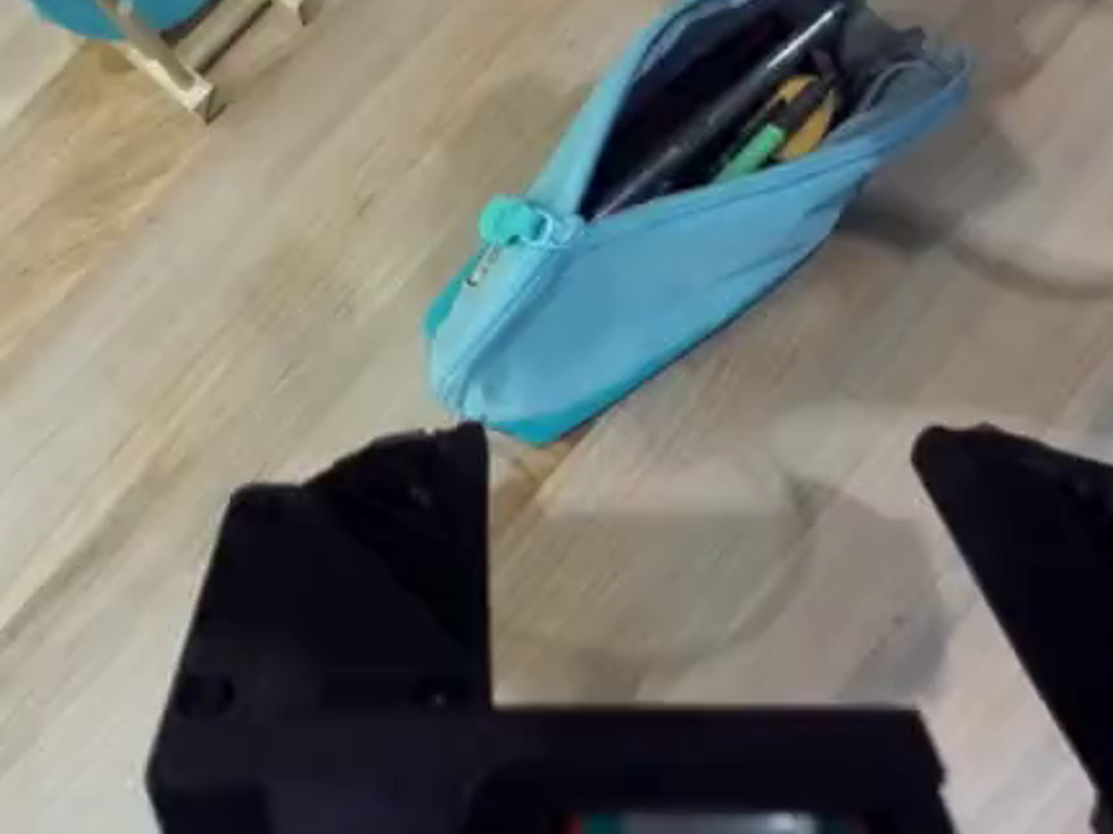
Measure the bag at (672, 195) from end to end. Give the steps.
Actual size ≈ 22.7 cm
Endpoints: (454, 410), (863, 7)
Size in the image = √((863 − 454)² + (410 − 7)²) = 574 px
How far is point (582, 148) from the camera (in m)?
0.314
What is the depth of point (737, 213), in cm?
32.1
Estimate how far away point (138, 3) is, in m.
0.430
